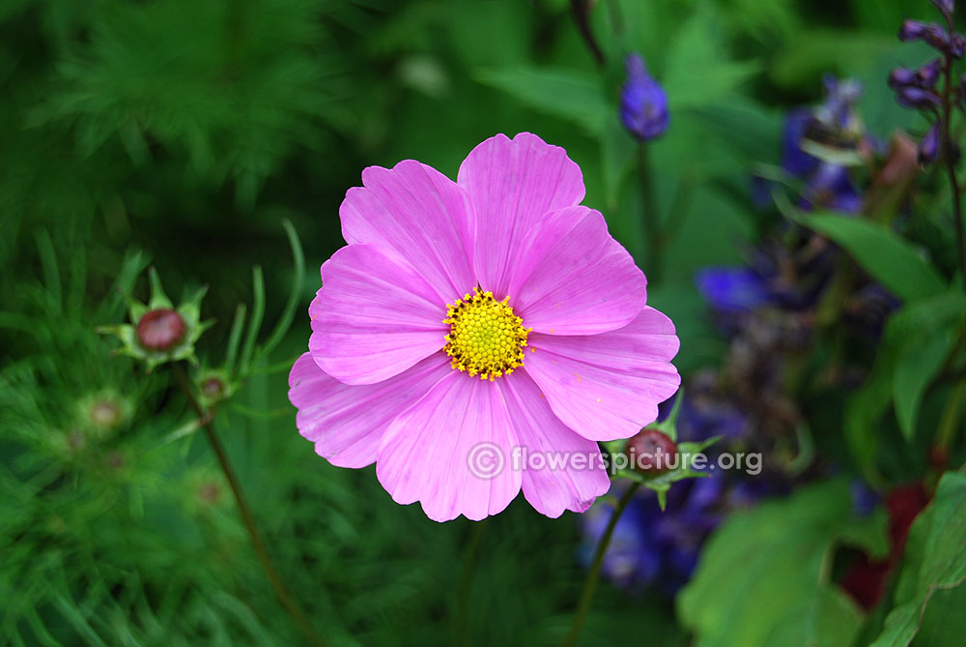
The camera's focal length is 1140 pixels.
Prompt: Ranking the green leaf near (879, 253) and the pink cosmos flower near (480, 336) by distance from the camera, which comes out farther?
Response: The green leaf.

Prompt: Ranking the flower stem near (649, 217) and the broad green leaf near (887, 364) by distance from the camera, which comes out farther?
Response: The flower stem.

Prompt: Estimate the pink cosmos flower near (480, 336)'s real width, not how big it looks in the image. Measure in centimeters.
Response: 7.1 centimeters.

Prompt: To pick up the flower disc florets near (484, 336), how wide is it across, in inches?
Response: 0.6 inches.

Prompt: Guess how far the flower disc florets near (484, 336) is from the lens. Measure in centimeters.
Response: 22.0 centimeters.

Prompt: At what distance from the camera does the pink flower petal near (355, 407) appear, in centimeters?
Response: 21.4 centimeters.

